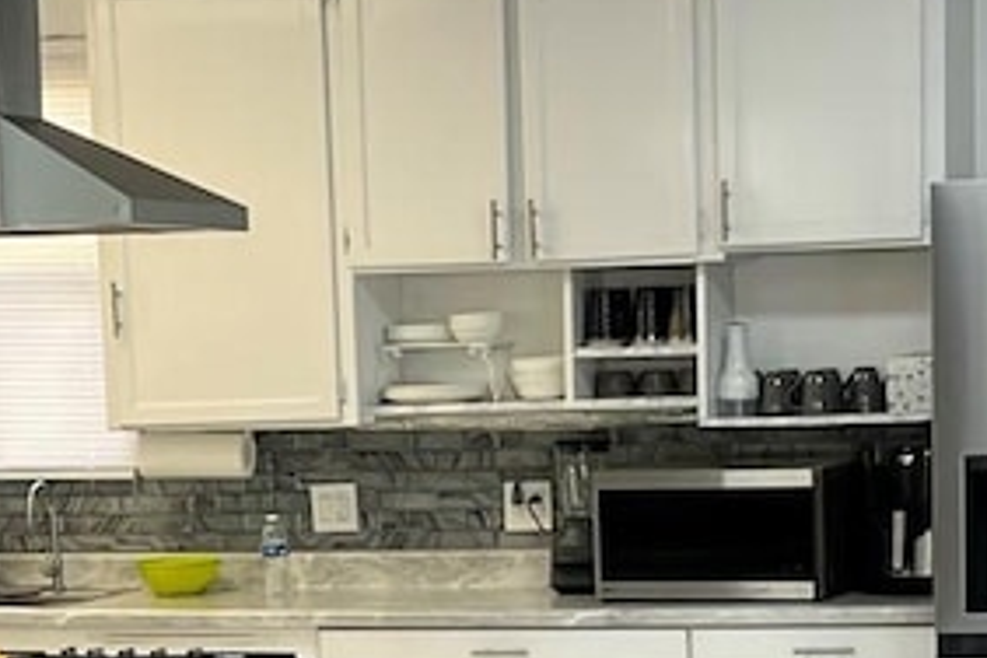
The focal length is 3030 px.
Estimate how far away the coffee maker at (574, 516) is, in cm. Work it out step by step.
Endpoints: (578, 438), (574, 595)
Actual size ~ 37.7 cm
Size in pixels = sqrt((578 - 574)**2 + (595 - 438)**2) = 157 px
Distance = focal length * actual size / size in pixels = 3030 * 37.7 / 157 = 727.6 cm
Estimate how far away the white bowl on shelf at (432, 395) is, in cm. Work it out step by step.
Endpoints: (380, 394), (485, 394)
Actual size ~ 25.6 cm
Size in pixels = 485 - 380 = 105 px
Distance = focal length * actual size / size in pixels = 3030 * 25.6 / 105 = 738.7 cm
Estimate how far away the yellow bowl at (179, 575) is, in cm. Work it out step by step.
Endpoints: (138, 575), (221, 572)
Actual size ~ 20.8 cm
Size in pixels = sqrt((221 - 138)**2 + (575 - 572)**2) = 83 px
Distance = focal length * actual size / size in pixels = 3030 * 20.8 / 83 = 759.3 cm
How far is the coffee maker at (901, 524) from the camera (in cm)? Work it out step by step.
Endpoints: (898, 439), (902, 593)
Actual size ~ 35.6 cm
Size in pixels = sqrt((902 - 898)**2 + (593 - 439)**2) = 154 px
Distance = focal length * actual size / size in pixels = 3030 * 35.6 / 154 = 700.4 cm
